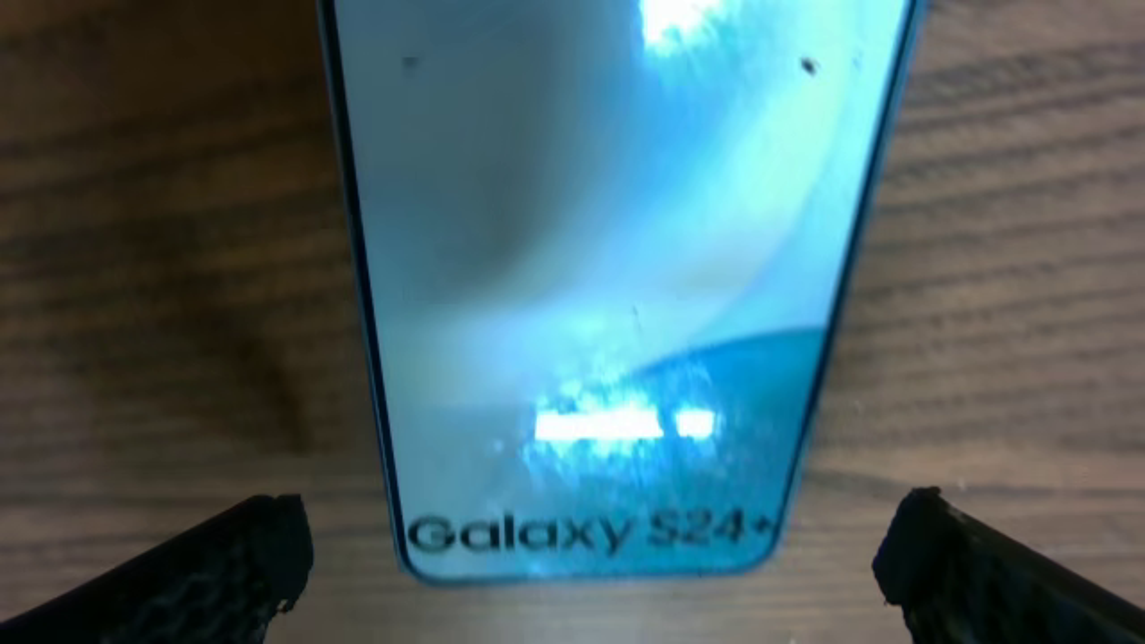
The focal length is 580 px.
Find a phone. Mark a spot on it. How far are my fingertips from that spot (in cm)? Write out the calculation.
Where the fingertips would meet: pixel (568, 529), depth ≈ 9.5 cm
Phone: pixel (610, 152), depth ≈ 7.6 cm
Ahead = object depth - fingertip depth = 7.6 - 9.5 = -1.9 cm
Right of the fingertips ≈ 0.6 cm
Down from the fingertips ≈ -5.6 cm
Total distance = √(ahead² + right² + down²) = √((-1.9)² + 0.6² + (-5.6)²) = 5.9 cm
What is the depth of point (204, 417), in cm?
10.2
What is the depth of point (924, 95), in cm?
8.8
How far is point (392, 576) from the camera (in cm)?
12.4
